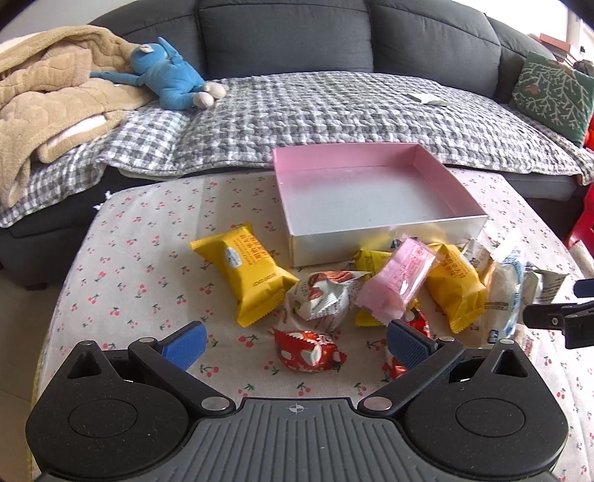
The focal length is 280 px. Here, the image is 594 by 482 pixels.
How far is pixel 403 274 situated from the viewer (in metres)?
0.22

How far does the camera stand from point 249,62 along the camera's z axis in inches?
27.71

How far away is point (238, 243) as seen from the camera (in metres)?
0.27

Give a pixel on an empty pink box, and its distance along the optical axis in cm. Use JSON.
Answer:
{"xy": [371, 192], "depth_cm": 39.1}

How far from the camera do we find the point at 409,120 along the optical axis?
0.45m

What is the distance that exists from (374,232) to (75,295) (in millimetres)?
374

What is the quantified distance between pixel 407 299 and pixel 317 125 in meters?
0.35

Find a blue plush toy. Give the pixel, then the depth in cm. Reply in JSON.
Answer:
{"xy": [167, 81], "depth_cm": 55.4}

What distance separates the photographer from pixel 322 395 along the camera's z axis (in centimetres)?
21.3

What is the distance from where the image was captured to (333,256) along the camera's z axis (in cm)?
29.7

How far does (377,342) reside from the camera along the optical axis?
242 mm

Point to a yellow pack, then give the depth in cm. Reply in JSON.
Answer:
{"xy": [252, 274], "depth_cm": 25.1}

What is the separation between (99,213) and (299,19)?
0.81 meters

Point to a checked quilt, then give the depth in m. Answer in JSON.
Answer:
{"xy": [334, 107], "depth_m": 0.478}

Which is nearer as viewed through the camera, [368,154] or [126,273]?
[126,273]

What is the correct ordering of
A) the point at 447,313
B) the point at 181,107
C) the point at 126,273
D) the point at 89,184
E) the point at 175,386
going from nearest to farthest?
1. the point at 175,386
2. the point at 447,313
3. the point at 126,273
4. the point at 89,184
5. the point at 181,107

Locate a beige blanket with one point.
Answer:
(48, 104)

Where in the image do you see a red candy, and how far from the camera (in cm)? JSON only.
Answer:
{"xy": [308, 350], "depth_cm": 19.3}

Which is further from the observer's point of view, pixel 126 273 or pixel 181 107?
pixel 181 107

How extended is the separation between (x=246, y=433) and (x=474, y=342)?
10.52 inches

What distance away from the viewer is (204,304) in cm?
27.4

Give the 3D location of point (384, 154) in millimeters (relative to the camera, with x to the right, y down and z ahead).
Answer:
(146, -172, 427)

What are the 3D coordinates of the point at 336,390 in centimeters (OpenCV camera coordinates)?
(3.3, 11.4, 21.6)
